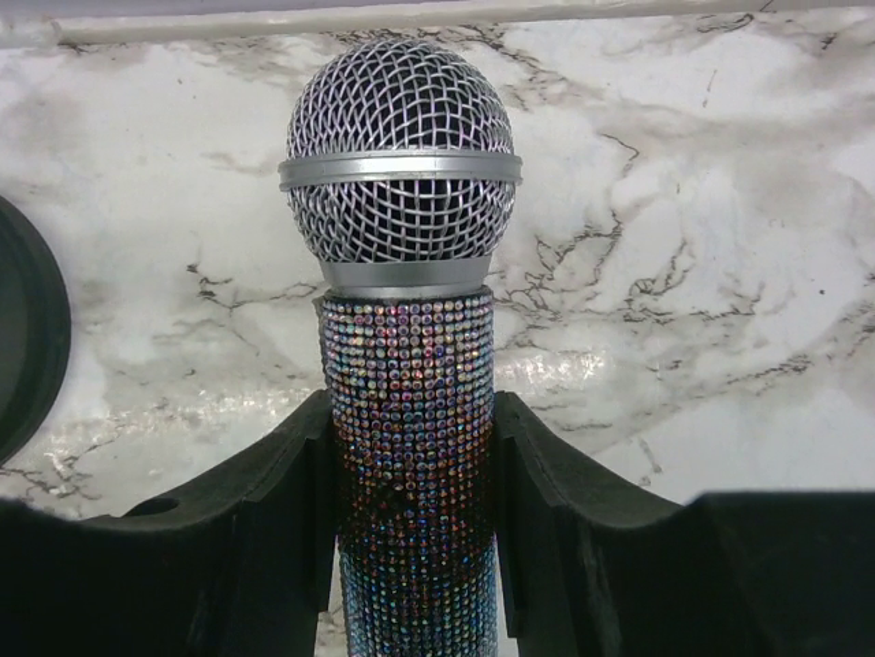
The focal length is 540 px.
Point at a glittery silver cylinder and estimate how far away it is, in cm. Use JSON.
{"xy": [408, 363], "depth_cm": 10.3}
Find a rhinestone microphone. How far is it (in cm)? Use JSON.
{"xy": [399, 174], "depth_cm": 9.4}
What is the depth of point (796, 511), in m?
0.03
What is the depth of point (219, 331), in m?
0.18
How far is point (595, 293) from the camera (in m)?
0.19
